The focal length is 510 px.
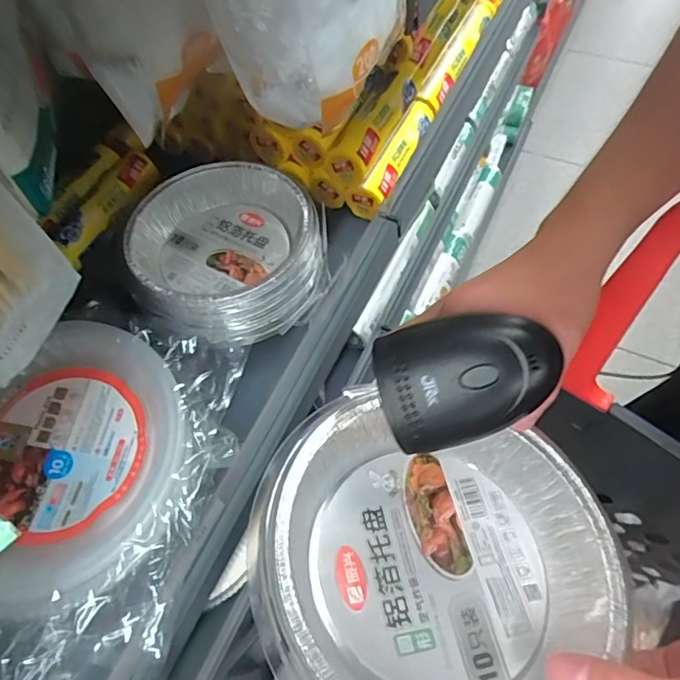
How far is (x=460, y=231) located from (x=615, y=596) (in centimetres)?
97.7

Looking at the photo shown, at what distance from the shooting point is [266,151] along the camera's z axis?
1.946ft

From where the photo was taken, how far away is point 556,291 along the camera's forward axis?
278 millimetres

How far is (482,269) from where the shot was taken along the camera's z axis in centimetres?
137.6

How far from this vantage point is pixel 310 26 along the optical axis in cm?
29.3

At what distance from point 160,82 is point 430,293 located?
2.565 ft

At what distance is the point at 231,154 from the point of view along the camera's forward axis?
0.657 m

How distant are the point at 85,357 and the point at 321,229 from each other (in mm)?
248

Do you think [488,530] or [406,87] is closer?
[488,530]

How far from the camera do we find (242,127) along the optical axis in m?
0.589

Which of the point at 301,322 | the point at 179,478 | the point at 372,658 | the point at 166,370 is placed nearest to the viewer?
the point at 372,658

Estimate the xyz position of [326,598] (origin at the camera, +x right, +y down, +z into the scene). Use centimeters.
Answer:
(-0.7, 13.3, 26.4)

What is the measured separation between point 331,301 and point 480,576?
309 millimetres

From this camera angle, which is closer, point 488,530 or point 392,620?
point 392,620

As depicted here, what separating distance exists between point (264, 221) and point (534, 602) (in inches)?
16.08

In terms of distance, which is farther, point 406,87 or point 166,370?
point 406,87

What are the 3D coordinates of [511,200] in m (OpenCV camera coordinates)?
(0.483, -0.392, 1.438)

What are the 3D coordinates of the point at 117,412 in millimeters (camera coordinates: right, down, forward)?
(-195, 63, 449)

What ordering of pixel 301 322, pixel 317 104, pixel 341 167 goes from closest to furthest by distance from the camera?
1. pixel 317 104
2. pixel 301 322
3. pixel 341 167

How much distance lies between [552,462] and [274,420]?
26.2 centimetres

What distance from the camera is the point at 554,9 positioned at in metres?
1.279

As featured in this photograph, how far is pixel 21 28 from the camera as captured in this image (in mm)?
336

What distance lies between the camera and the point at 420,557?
287 millimetres
